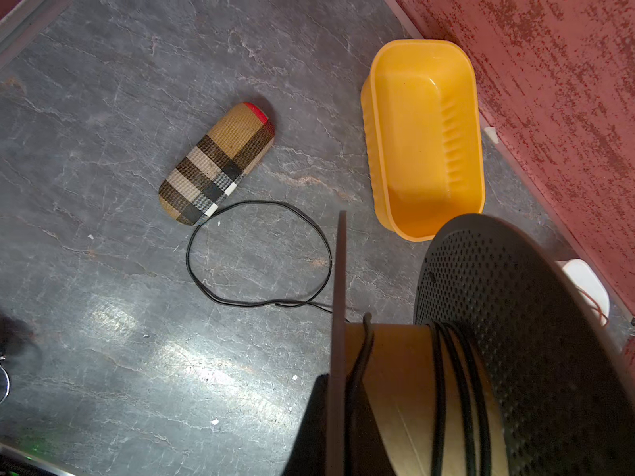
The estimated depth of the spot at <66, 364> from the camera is 0.333m.
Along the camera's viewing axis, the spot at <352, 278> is 0.410m out.
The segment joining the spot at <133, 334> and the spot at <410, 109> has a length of 0.480m.
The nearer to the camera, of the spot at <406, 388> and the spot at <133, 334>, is the spot at <406, 388>.
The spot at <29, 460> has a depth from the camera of 0.348m.
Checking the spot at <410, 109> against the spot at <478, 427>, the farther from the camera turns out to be the spot at <410, 109>.
